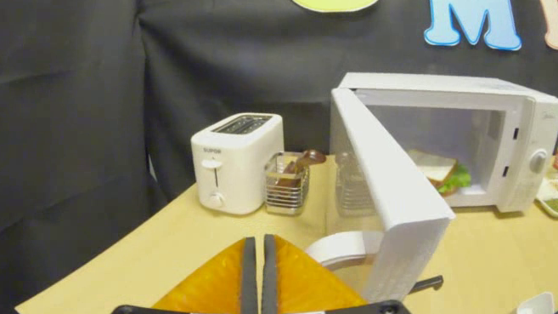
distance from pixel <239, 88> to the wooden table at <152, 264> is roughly 631 mm
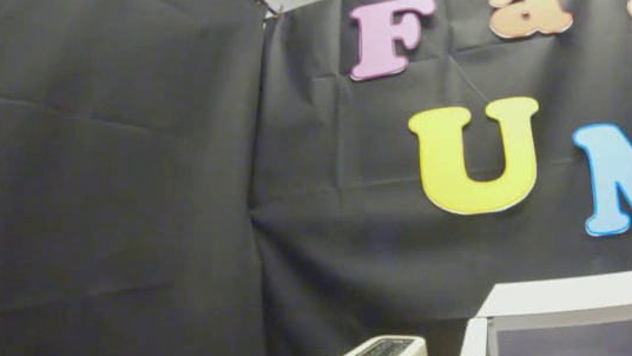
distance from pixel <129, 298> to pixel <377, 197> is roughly 712 mm
